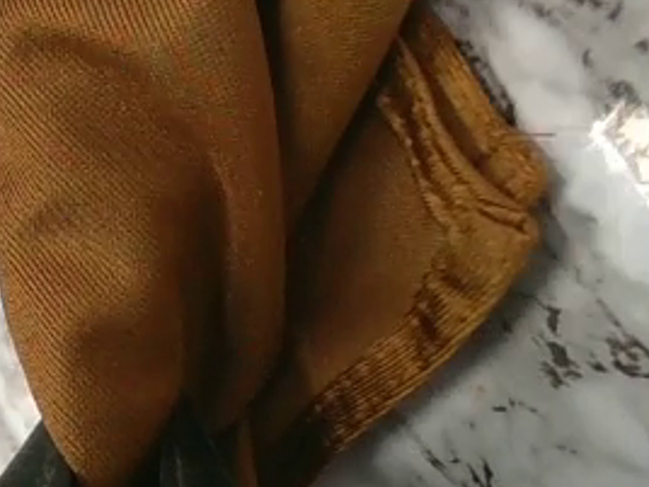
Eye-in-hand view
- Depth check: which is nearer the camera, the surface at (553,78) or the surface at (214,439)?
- the surface at (553,78)
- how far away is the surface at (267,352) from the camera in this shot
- approx. 12.5 centimeters
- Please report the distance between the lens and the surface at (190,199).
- approx. 11.2 centimeters
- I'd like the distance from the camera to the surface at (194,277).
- approx. 11.6 centimeters
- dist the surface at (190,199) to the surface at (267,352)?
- approx. 2.5 centimeters
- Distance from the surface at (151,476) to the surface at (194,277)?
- approx. 2.5 centimeters
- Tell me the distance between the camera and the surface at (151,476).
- approx. 11.5 centimeters
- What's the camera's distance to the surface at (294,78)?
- approx. 11.3 centimeters
